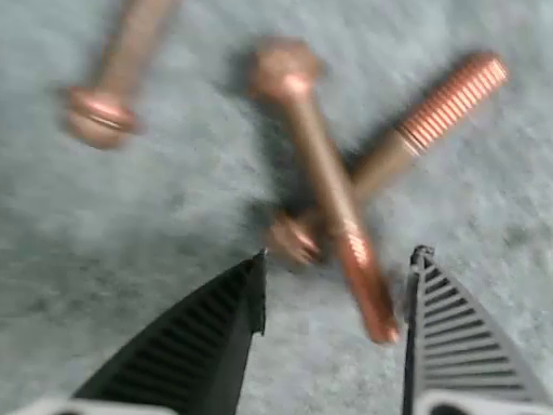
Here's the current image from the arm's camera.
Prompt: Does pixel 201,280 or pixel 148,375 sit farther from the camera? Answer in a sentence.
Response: Of pixel 201,280 and pixel 148,375, the more distant from the viewpoint is pixel 201,280.

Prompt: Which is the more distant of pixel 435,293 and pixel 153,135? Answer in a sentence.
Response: Of pixel 435,293 and pixel 153,135, the more remote from the camera is pixel 153,135.

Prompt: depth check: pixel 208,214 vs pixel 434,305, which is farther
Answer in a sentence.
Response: When pixel 208,214 and pixel 434,305 are compared by camera distance, the farther is pixel 208,214.

